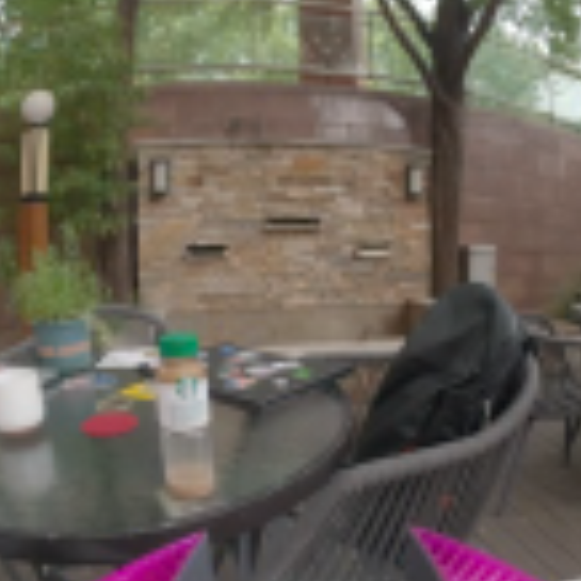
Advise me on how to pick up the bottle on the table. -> Grip it gently around its sides and keep it upright, since there is still some liquid inside.
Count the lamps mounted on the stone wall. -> There are two lamps on the stone wall, one near each side.
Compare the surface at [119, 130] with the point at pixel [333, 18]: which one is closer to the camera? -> the surface at [119, 130]
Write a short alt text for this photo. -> A round glass patio table with a drink bottle, a potted plant and other items stands in front of a stone wall, beside a chair holding a black bag.
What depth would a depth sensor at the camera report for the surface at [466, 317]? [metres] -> 0.81 metres
